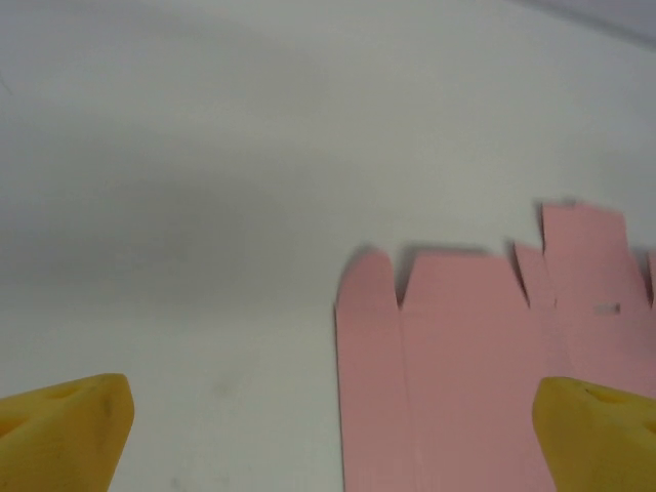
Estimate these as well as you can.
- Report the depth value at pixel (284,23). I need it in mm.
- 300 millimetres
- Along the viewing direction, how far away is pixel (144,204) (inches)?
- 8.8 inches
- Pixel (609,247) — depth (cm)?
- 33.5 centimetres
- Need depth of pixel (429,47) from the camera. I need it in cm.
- 34.4 centimetres
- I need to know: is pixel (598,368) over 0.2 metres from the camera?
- yes
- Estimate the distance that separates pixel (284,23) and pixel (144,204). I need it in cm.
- 17.8 centimetres
